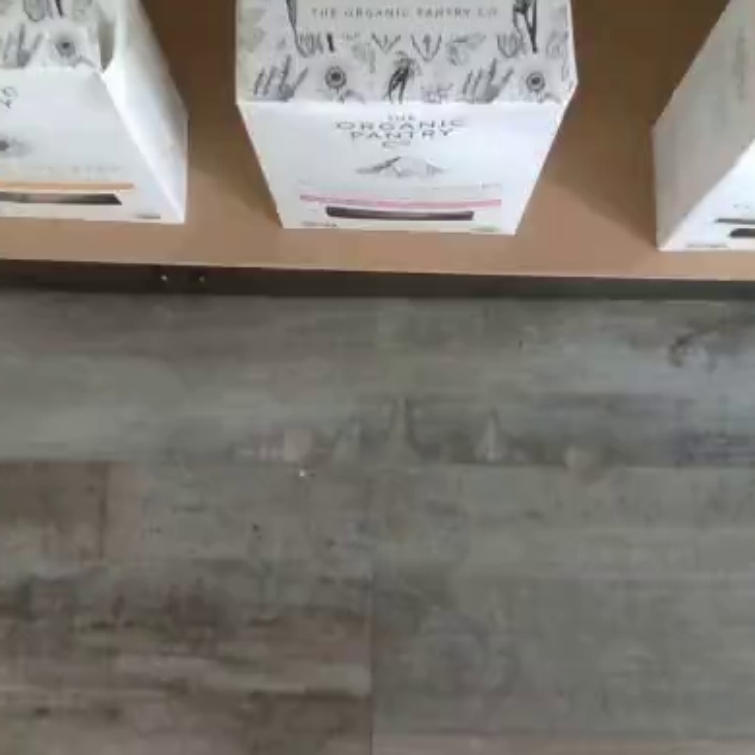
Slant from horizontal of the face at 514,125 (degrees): 90
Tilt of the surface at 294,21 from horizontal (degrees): 4
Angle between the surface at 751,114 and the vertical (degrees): 0
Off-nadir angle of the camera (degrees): 7
